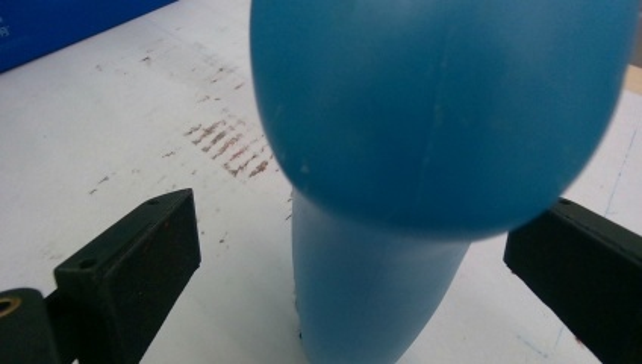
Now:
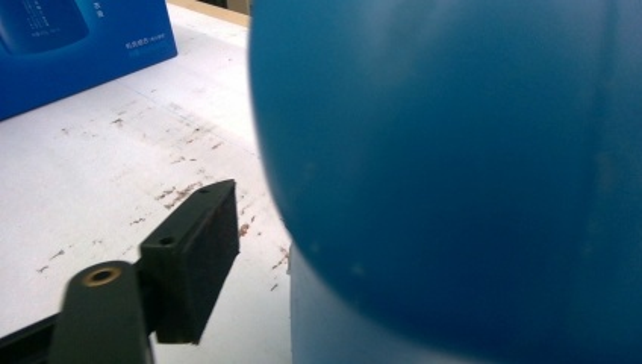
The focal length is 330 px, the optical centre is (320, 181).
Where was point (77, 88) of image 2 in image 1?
[107, 25]
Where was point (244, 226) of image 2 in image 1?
[263, 163]
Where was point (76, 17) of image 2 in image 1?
out of view
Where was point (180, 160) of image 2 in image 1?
[206, 99]
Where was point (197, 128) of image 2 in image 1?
[221, 67]
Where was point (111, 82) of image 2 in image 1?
[137, 19]
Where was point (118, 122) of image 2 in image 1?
[147, 60]
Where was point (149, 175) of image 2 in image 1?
[177, 112]
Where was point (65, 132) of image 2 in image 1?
[100, 69]
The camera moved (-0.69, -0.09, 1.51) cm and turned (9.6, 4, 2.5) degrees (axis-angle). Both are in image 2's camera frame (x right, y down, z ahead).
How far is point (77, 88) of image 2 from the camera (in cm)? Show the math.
Same point in image 1: (107, 25)
Lens distortion: small
Corrected for the turn = (107, 25) rotated by (-9.6, -4, -2.5) degrees = (82, 92)
Disparity in x = 82 - 77 = 5 px, too small to triangulate
Depth ~ 32.7 cm
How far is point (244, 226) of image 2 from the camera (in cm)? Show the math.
Same point in image 1: (263, 163)
Lens distortion: small
Corrected for the turn = (263, 163) rotated by (-9.6, -4, -2.5) degrees = (239, 222)
Disparity in x = 239 - 244 = -5 px, too small to triangulate
Depth ~ 20.9 cm
